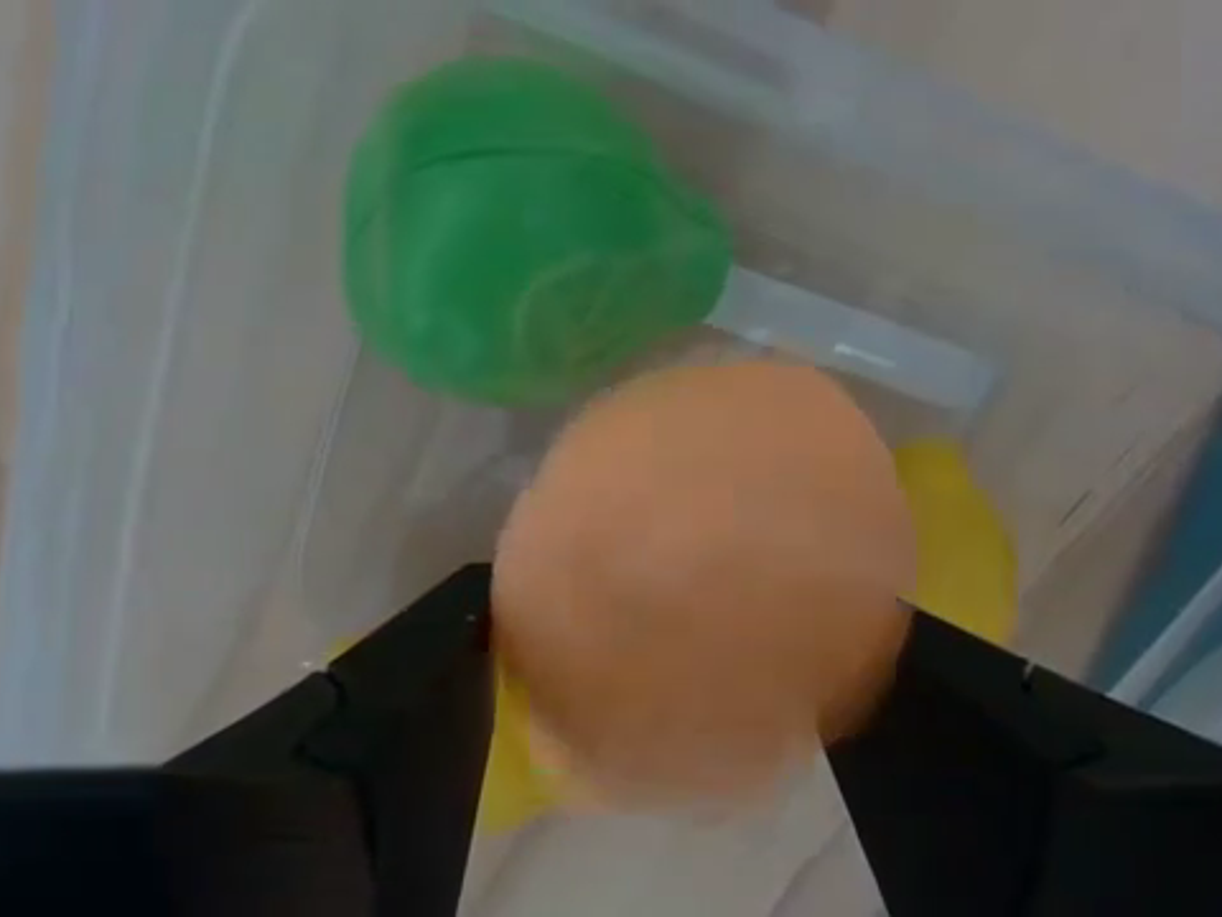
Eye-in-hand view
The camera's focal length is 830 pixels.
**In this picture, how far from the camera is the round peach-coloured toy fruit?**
Roughly 8 cm from the viewpoint.

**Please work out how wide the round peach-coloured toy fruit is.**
Something like 4 cm.

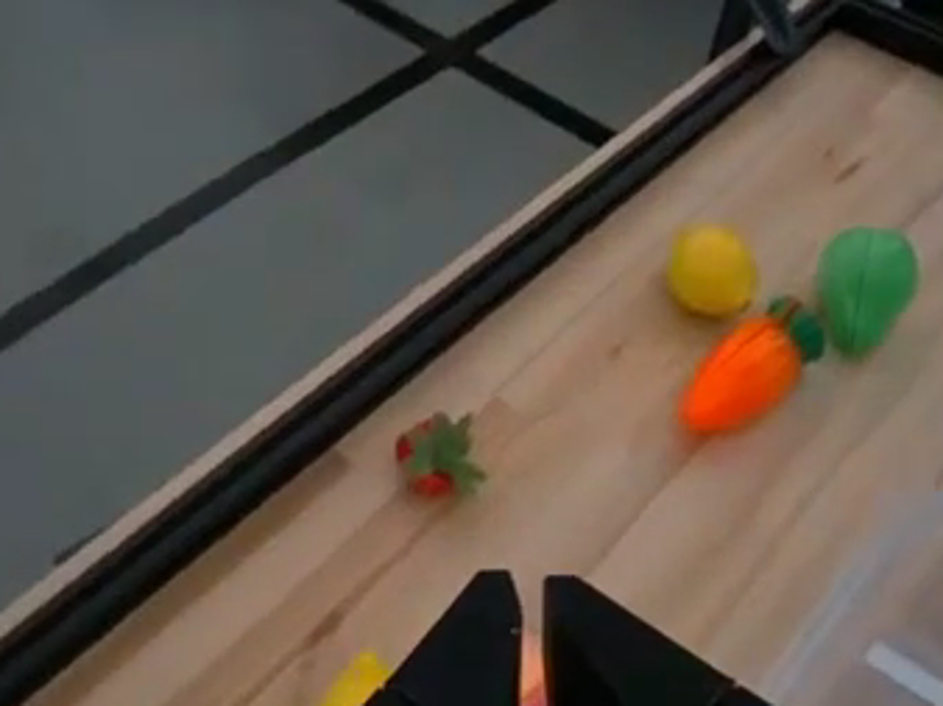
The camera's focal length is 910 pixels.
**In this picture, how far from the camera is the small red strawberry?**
Roughly 41 cm from the viewpoint.

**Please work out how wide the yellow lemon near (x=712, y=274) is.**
Something like 5 cm.

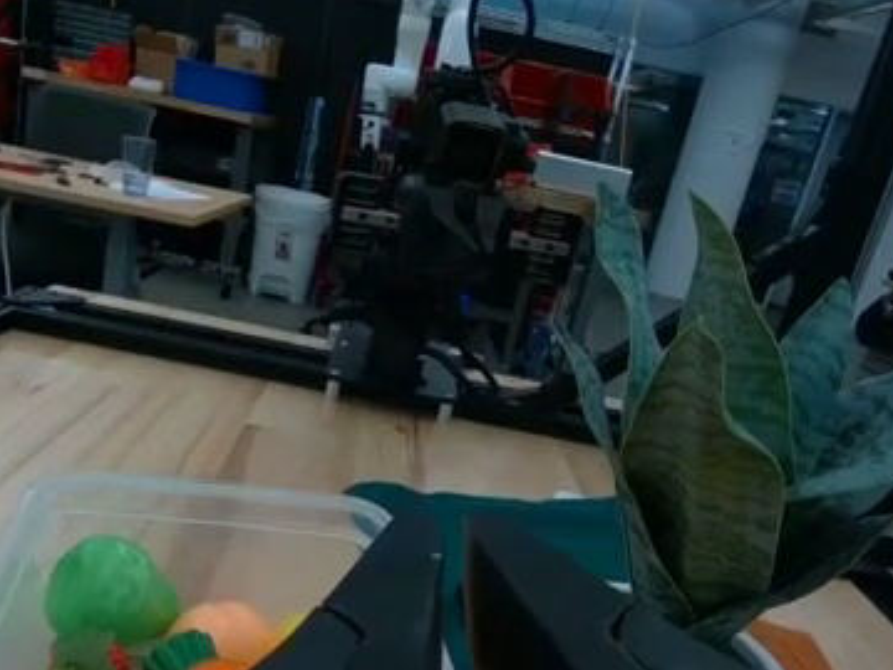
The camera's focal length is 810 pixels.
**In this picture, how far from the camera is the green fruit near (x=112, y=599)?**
Roughly 34 cm from the viewpoint.

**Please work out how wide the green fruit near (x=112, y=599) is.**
Something like 5 cm.

